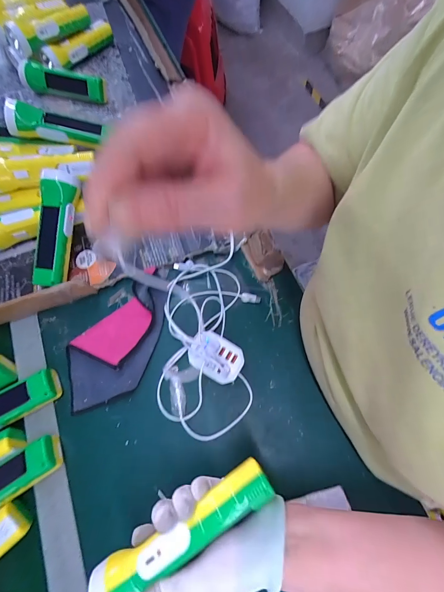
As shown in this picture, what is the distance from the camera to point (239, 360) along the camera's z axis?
0.367 m

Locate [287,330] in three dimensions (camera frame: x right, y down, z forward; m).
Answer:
(0.097, 0.051, 0.407)

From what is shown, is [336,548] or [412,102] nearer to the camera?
[412,102]

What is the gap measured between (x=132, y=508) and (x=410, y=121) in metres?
0.467

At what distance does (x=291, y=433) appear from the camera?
0.363 m

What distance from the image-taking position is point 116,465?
0.353 metres

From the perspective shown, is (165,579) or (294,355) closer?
(165,579)

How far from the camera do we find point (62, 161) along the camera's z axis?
1.421ft

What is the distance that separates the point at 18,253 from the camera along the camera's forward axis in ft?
1.492

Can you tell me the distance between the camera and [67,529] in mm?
342

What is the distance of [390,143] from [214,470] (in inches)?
15.18

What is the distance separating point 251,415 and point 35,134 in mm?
577

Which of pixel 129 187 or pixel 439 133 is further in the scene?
pixel 439 133

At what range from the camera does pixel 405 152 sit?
0.645 ft

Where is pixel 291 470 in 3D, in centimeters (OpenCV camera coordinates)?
(8.8, 22.1, 34.8)

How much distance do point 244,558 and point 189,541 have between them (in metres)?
0.047

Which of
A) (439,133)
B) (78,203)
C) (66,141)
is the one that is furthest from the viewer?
(66,141)

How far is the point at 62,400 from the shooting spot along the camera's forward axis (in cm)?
38.4

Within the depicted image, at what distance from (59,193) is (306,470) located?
1.649ft

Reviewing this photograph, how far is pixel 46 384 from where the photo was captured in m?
0.363

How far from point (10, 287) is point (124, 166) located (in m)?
0.429

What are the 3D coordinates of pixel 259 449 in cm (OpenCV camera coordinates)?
(4.9, 20.0, 35.9)

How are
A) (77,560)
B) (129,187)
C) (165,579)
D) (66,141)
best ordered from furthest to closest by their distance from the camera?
(66,141)
(77,560)
(165,579)
(129,187)
